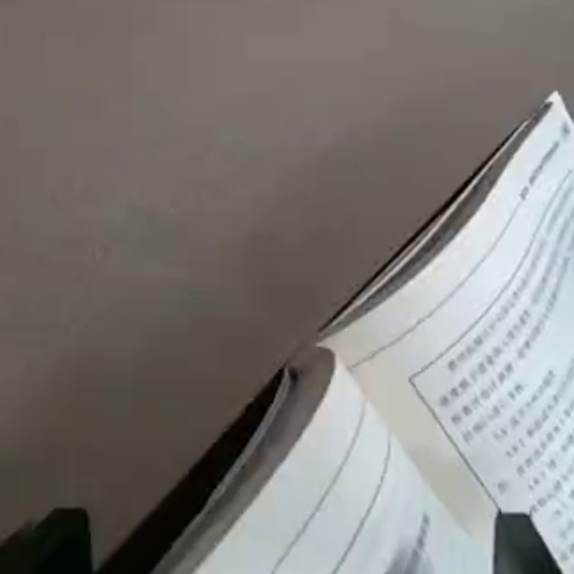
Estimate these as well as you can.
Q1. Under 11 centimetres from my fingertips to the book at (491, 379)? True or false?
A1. True.

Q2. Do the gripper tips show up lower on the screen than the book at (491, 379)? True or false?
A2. True.

